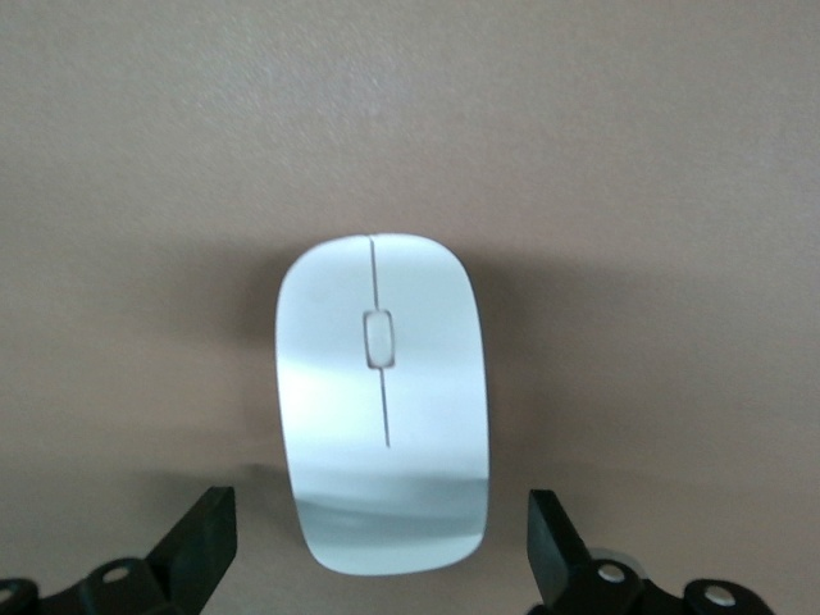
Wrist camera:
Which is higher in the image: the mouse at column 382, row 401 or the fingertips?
the mouse at column 382, row 401
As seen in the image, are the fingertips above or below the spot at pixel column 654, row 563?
above
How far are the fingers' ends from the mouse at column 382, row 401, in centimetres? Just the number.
4.5
